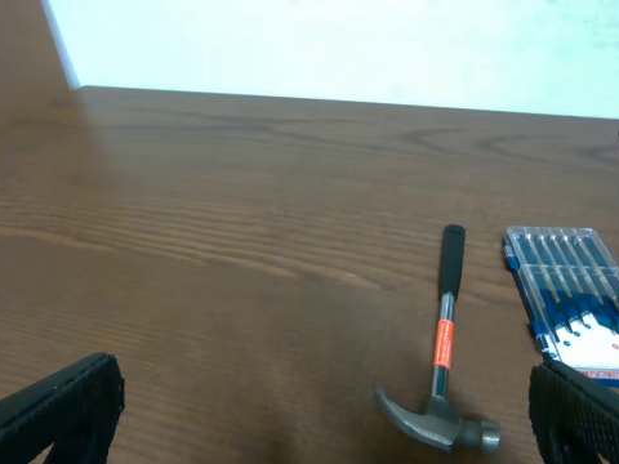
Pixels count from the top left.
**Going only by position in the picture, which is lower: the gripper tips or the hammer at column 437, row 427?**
the hammer at column 437, row 427

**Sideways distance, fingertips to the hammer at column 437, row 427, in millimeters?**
right 56

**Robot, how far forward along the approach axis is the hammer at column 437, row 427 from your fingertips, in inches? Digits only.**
3.0

